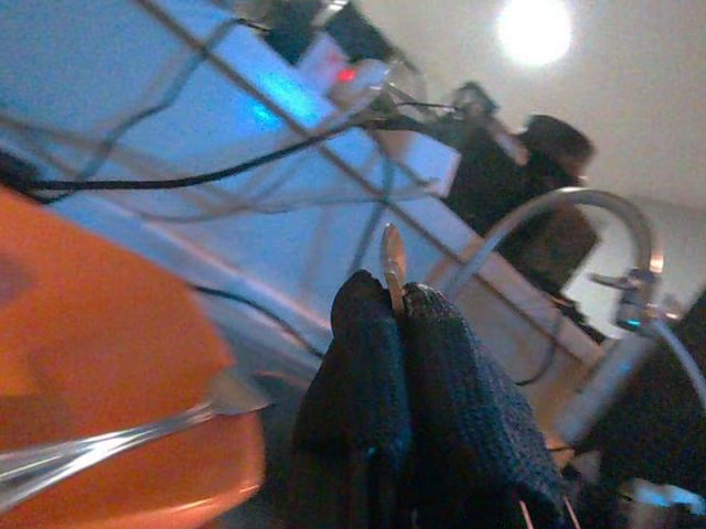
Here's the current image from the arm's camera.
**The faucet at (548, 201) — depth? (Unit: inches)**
18.8 inches or so.

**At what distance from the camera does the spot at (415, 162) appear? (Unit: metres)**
Estimated at 0.470 metres.

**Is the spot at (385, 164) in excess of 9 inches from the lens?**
Yes.

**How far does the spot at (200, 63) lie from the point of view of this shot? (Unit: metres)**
0.397 metres, roughly.

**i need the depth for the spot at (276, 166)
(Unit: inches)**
Around 18.4 inches.

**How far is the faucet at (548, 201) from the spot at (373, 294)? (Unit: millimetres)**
About 449 millimetres.

